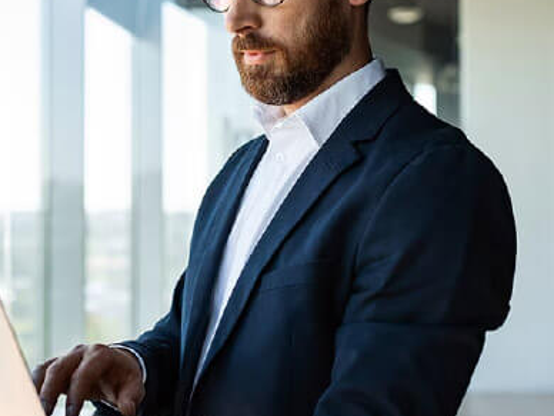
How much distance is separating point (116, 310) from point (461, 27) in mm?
2110

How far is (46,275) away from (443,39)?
219 centimetres

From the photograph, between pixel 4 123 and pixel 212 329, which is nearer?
pixel 212 329

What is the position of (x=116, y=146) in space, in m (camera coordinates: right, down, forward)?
(-0.52, -0.20, 3.54)

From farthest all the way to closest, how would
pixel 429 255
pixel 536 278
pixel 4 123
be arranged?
pixel 536 278, pixel 4 123, pixel 429 255

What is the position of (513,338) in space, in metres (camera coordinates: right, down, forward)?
(1.00, 0.55, 4.75)

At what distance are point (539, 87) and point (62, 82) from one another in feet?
7.56

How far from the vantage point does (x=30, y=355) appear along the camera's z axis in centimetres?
326

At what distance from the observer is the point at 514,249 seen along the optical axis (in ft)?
4.42

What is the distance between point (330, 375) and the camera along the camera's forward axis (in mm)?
1347

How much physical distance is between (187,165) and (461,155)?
2.59 metres

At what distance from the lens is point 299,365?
1328 mm

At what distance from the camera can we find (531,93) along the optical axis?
4768 mm

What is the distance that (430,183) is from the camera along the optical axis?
1264 mm

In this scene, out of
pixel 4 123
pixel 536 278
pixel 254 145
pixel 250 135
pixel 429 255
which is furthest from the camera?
pixel 536 278

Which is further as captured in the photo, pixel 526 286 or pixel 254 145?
pixel 526 286

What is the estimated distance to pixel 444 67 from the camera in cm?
471

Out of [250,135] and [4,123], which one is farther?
[250,135]

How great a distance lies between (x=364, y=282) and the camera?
1.26 metres

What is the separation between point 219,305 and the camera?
1.52 meters

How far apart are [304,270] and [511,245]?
245 millimetres

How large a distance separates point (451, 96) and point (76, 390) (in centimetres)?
354

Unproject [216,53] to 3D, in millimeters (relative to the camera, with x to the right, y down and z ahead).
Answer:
(-217, -552, 3896)
